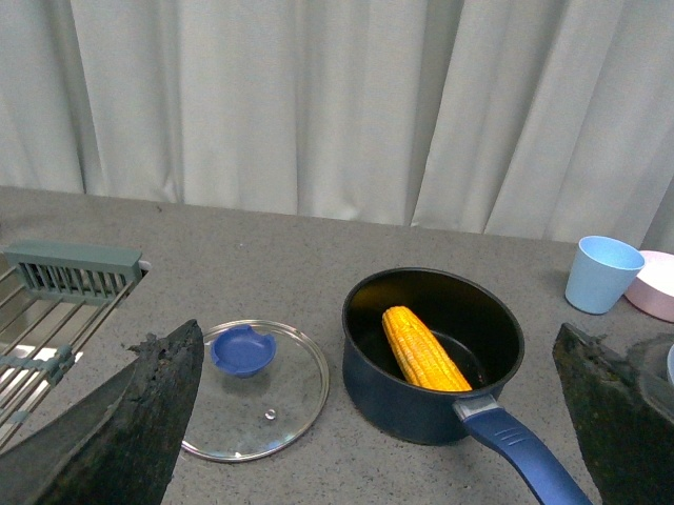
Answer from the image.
Q: Need the camera-distance difference: the metal dish rack seen at (63, 283) minus the pot seen at (401, 405). Measure in cm.
A: Around 27.5 centimeters deeper.
Q: Need the camera-distance difference: the spot at pixel (285, 98) minus the spot at pixel (579, 424). Measure in cm.
A: Around 52.7 centimeters deeper.
Q: Need the camera-distance difference: the spot at pixel (93, 157) minus the spot at pixel (59, 337). Measure in cm.
A: Around 17.9 centimeters deeper.
Q: What is the distance between the camera and the spot at pixel (224, 68)? Measure in cm.
A: 60.6 centimeters.
Q: What's the difference between how far the spot at pixel (630, 223) is and how far the spot at pixel (632, 93) is from the camera? Measure in cm.
A: The spot at pixel (630, 223) is 10.5 centimeters farther back.
